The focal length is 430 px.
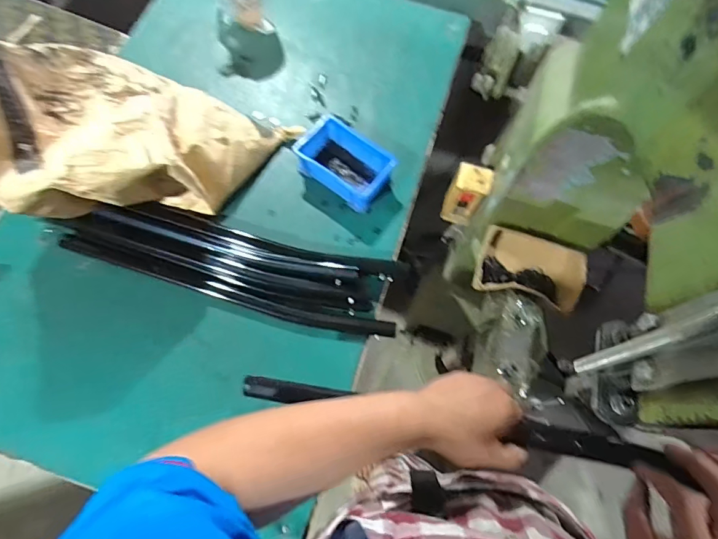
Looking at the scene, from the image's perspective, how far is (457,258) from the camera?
0.844m

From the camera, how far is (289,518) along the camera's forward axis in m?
0.559

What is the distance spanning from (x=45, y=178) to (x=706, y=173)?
605 mm

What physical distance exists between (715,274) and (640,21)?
0.284 metres

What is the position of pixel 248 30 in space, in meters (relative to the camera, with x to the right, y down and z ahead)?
(-0.219, -0.474, 0.858)

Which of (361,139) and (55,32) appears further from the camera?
(55,32)

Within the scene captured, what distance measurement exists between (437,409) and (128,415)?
0.443 metres

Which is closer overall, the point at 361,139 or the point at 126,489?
the point at 126,489

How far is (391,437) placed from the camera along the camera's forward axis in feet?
1.151

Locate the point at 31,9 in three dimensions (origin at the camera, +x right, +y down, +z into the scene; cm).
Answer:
(-63.8, -50.5, 84.2)

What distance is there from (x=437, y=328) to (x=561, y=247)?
28.91 inches

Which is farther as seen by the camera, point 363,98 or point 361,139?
point 363,98

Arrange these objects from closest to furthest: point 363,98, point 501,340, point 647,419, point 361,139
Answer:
point 647,419 < point 501,340 < point 361,139 < point 363,98

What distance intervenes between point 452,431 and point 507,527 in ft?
0.334

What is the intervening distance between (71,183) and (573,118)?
55.6cm

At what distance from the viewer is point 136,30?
0.853 m

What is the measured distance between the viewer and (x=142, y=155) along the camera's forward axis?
21.56 inches

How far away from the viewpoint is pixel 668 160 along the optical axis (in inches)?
11.04

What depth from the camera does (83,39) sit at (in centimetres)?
82.5

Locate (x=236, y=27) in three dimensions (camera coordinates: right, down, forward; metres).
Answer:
(-0.243, -0.481, 0.861)

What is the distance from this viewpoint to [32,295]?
64.1cm

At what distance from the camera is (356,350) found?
643 millimetres

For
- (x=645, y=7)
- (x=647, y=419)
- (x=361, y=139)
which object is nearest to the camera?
(x=647, y=419)
